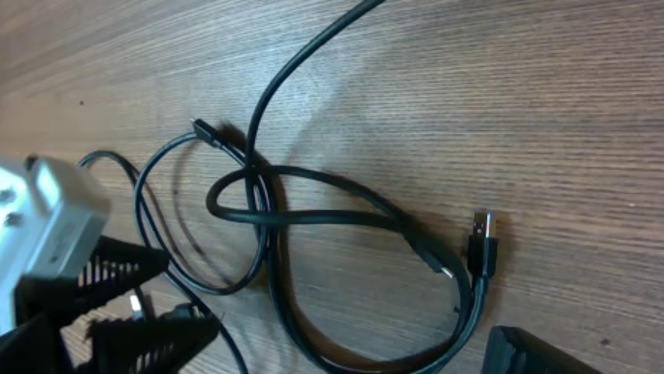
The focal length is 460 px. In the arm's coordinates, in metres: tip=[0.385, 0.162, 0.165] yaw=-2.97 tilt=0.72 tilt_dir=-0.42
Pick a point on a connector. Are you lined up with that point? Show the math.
Connector: pixel (483, 241)
Going straight down, the gripper lands at: (476, 234)
Error right in the picture ~ 0.003 m
Error up in the picture ~ -0.004 m
Picture right, in the arm's axes = (cos(yaw), sin(yaw)) = (cos(-2.97), sin(-2.97)) = (-0.985, -0.171)
Picture up, in the arm's axes = (-sin(yaw), cos(yaw)) = (0.171, -0.985)
Move = error right * picture right + error up * picture up = 0.003 * (-0.985, -0.171) + (-0.004) * (0.171, -0.985) = (-0.004, 0.003) m
Target = tip + move = (0.385, 0.162) + (-0.004, 0.003) = (0.381, 0.165) m
Length of the move = sqrt((-0.004)**2 + 0.003**2) = 0.005 m
Lined up (within 0.02 m)? 0.005 < 0.02, so yes
